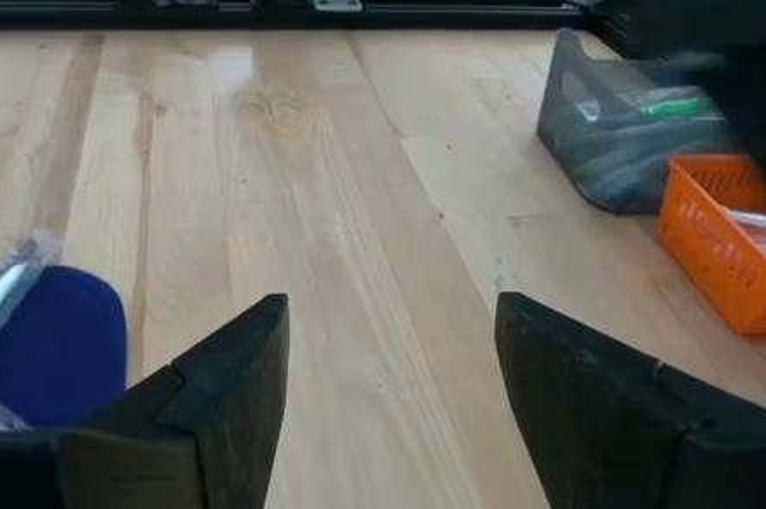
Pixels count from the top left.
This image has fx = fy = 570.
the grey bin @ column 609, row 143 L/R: right
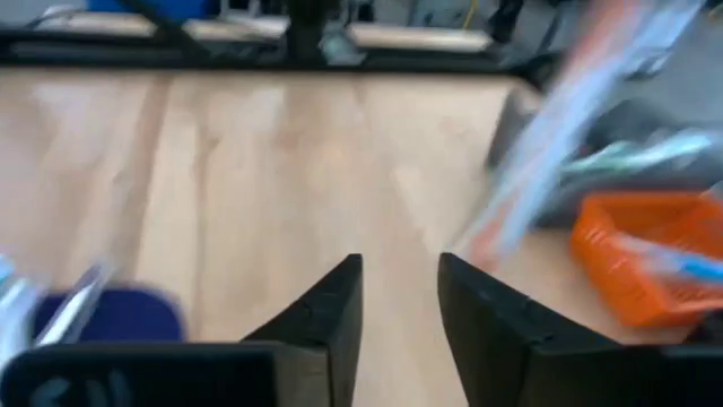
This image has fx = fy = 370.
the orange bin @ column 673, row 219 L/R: right
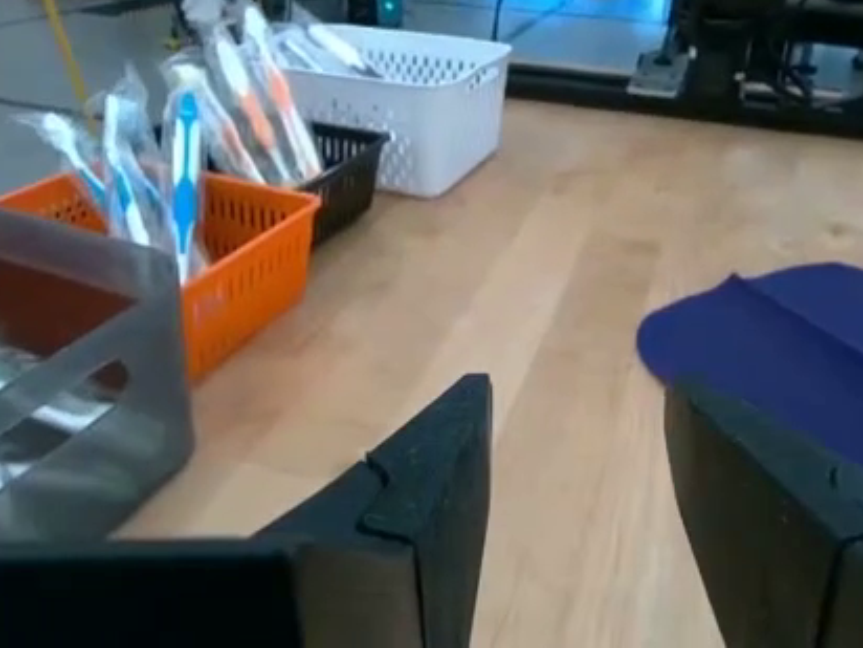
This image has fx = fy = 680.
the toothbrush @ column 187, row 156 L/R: left
